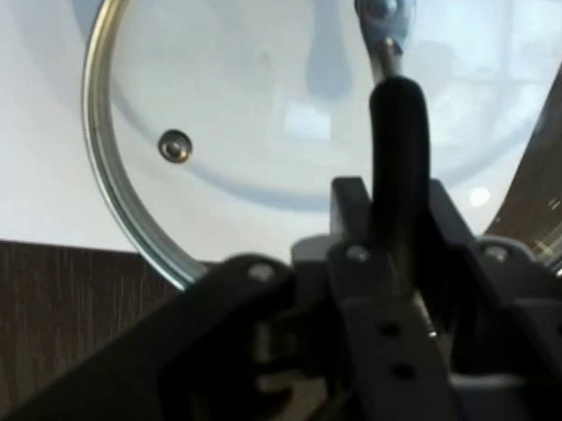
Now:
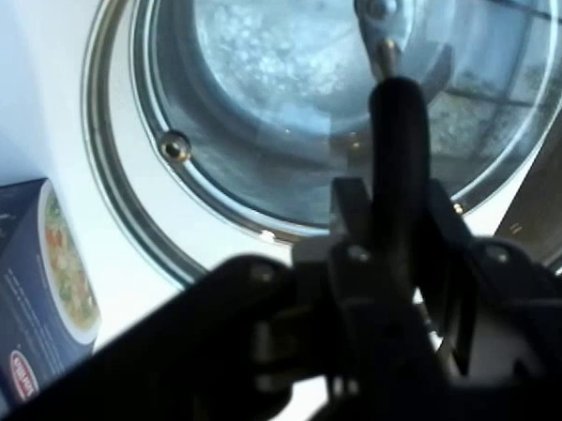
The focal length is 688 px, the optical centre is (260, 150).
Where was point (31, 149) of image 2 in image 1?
out of view
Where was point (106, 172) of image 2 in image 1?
moved
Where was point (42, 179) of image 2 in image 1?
out of view
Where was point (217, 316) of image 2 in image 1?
on the gripper
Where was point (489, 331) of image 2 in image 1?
on the gripper
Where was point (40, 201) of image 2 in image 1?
out of view
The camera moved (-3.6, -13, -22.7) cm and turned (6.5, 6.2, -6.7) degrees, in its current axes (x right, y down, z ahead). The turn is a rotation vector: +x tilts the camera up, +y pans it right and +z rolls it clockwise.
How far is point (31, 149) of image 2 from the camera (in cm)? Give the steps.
In image 1: out of view, so can't triangulate
Depth by eye ~ 38.8 cm
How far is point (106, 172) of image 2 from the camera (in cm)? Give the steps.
In image 1: it moved, so can't triangulate
Depth by eye ~ 20.9 cm
